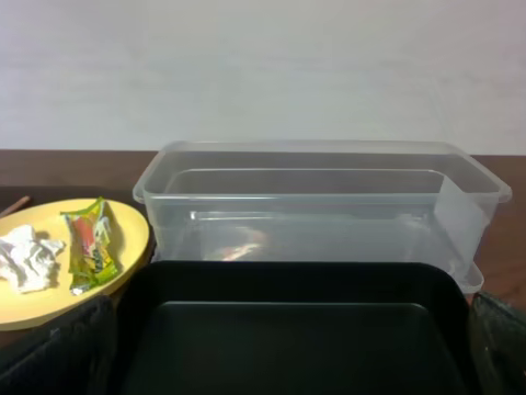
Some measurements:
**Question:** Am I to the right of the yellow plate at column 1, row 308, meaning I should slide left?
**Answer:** Yes.

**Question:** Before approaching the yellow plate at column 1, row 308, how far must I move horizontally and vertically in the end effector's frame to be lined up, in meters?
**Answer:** Left by 0.244 metres, down by 0.142 metres.

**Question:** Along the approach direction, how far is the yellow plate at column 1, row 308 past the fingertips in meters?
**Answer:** 0.161 metres.

